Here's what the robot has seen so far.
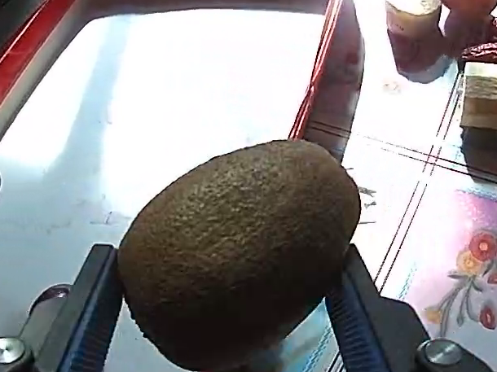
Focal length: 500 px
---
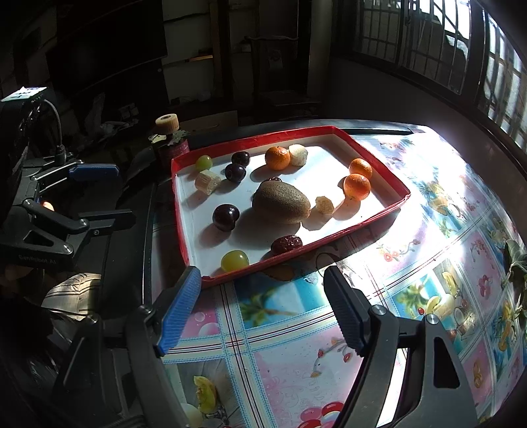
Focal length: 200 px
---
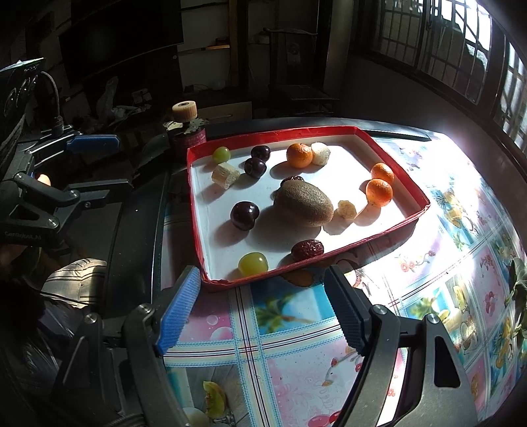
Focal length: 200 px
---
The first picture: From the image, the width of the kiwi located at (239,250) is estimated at 5.8 cm.
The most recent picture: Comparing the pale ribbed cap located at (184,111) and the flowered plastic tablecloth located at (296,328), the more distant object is the pale ribbed cap.
